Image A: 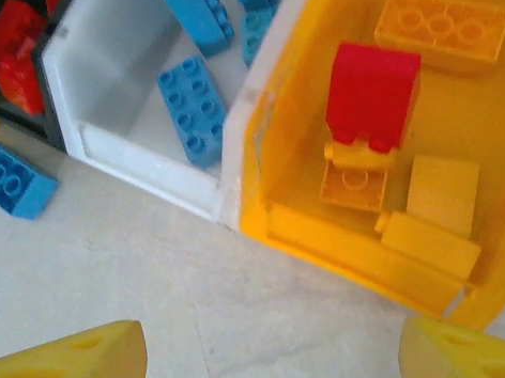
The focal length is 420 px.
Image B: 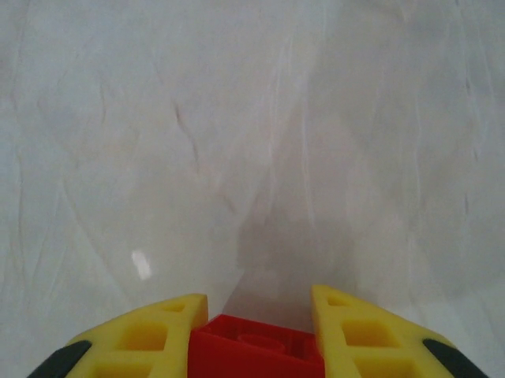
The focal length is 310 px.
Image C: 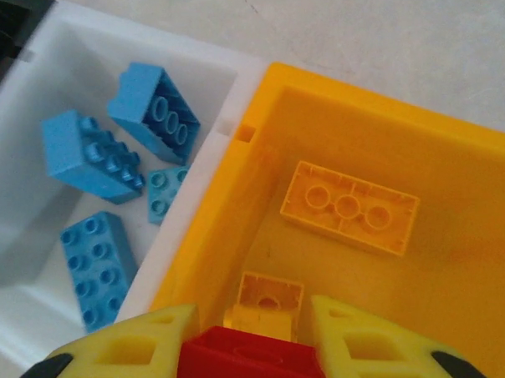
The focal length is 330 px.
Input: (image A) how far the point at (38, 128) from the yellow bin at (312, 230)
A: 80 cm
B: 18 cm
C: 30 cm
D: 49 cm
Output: B
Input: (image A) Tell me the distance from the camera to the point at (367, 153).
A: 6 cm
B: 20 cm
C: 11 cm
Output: B
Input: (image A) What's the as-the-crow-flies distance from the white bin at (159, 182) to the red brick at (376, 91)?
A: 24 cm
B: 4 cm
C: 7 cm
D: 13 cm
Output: D
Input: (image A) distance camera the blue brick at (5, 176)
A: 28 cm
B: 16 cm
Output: A
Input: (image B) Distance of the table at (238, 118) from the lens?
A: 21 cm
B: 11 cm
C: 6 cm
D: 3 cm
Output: B
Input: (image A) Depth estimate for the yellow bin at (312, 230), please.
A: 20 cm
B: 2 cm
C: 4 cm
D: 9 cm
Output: A
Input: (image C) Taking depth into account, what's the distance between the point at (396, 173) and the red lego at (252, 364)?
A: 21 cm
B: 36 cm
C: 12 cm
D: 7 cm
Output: C
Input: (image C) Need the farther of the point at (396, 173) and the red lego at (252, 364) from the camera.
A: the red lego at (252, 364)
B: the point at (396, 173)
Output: B
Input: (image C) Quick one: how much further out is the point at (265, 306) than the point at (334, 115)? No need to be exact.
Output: 3 cm
